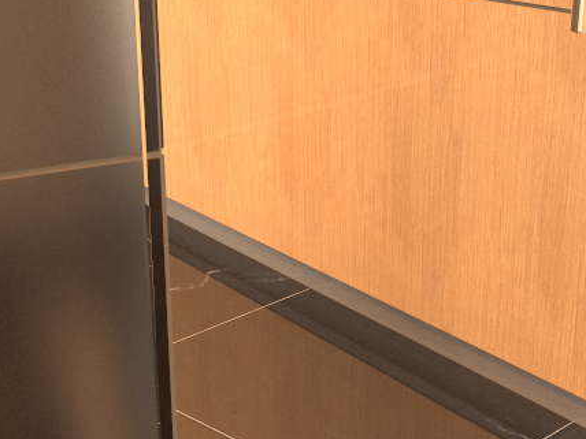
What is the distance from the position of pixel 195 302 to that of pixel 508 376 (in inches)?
22.5

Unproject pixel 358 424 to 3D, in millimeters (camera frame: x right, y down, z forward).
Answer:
(72, 227, 1344)

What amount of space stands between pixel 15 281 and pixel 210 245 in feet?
0.95

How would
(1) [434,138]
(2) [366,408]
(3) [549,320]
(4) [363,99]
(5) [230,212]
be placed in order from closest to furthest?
(3) [549,320] → (1) [434,138] → (4) [363,99] → (2) [366,408] → (5) [230,212]

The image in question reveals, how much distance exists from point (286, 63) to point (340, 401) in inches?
14.8

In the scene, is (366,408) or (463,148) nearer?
(463,148)

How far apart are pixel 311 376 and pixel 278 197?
0.69ft

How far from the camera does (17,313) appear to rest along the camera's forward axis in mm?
1636

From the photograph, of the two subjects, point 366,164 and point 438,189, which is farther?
point 366,164

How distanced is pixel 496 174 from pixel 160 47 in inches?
23.2

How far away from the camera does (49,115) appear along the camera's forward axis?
1575 mm

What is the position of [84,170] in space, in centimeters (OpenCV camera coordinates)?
(-28, -7, 162)

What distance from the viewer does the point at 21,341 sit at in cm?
165

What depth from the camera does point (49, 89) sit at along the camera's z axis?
61.6 inches

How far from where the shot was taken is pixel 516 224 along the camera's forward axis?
1087 mm

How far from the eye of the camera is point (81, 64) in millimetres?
1574

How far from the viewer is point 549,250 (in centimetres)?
106

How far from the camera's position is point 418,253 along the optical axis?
1.20 m

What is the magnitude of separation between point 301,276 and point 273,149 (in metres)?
0.15

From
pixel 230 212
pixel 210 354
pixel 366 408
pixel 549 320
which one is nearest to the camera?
pixel 549 320

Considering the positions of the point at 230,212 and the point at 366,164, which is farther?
the point at 230,212

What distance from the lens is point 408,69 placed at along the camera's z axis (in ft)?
3.82

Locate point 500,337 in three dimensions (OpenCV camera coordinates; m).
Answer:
(0.19, 0.11, 1.13)
